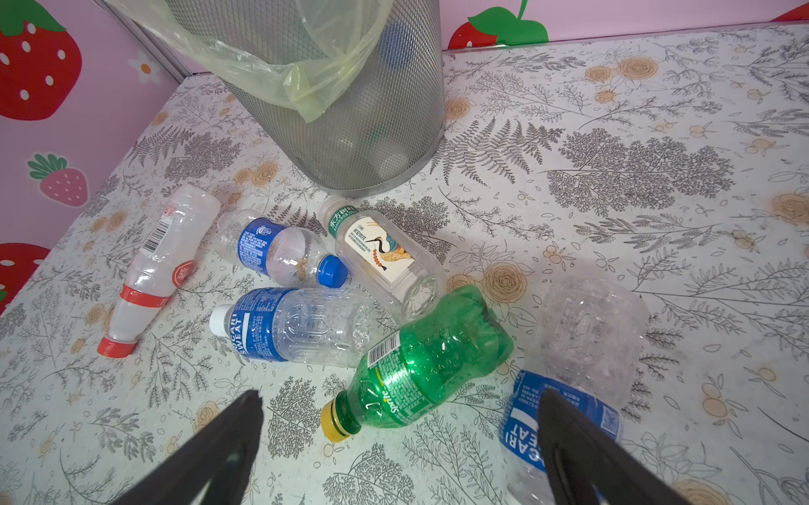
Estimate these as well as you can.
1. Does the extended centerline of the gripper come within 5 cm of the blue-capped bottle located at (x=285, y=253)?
No.
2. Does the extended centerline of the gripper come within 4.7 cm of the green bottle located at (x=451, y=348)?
No.
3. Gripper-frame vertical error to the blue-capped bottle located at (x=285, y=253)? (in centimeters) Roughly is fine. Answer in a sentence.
In the gripper frame, the vertical correction needed to align with the blue-capped bottle located at (x=285, y=253) is 5 cm down.
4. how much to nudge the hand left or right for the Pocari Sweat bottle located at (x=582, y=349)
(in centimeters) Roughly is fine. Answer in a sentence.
Lining my fingers up with the Pocari Sweat bottle located at (x=582, y=349) takes a sideways move of 15 cm to the right.
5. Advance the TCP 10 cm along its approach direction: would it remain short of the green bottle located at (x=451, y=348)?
No.
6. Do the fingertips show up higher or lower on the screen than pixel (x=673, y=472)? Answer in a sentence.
In the frame, the fingertips appear higher than pixel (x=673, y=472).
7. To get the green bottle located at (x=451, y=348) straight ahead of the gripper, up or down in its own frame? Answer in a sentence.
To aim directly at the green bottle located at (x=451, y=348), the end effector must shift, in its own frame, down.
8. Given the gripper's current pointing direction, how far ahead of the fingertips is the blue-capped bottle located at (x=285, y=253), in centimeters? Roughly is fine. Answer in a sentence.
Measured along the approach axis, the fingertips are short of the blue-capped bottle located at (x=285, y=253) by 19 cm.
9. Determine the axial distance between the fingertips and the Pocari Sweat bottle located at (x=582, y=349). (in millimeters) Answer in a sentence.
Counting only the direction the gripper points, the Pocari Sweat bottle located at (x=582, y=349) is ahead of the jaw tips by 107 mm.
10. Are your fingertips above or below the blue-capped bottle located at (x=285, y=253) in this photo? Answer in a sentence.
In the photo, the fingertips are below the blue-capped bottle located at (x=285, y=253).
